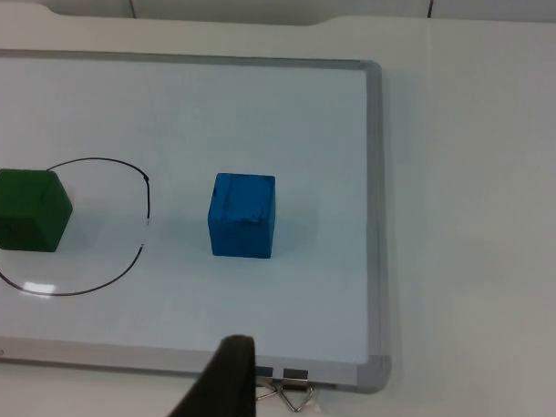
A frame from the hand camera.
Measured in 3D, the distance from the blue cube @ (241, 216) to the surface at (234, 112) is 191 millimetres.
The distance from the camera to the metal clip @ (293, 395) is 383 millimetres.
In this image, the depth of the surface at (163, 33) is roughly 694 millimetres.
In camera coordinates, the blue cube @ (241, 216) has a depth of 418 millimetres.
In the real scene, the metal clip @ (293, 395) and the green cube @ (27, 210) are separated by 248 millimetres, point to point.
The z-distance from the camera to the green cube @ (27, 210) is 436 millimetres.
